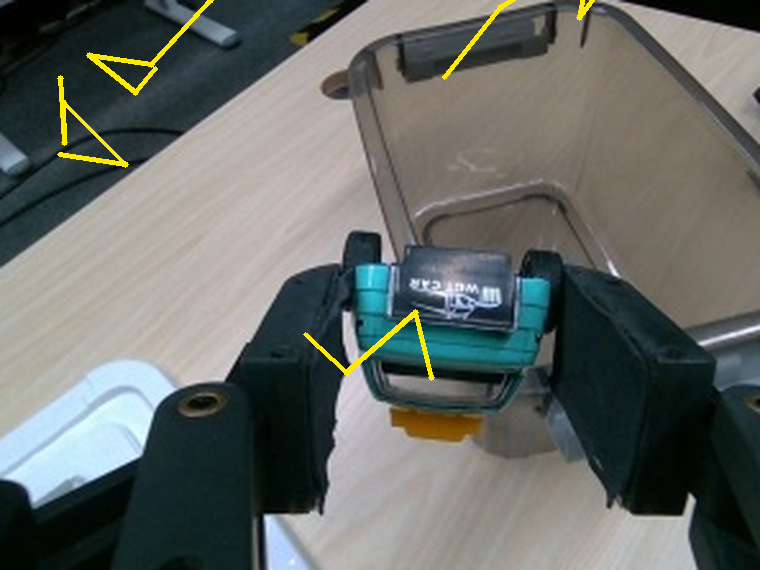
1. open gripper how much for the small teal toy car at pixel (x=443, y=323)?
3.6 centimeters
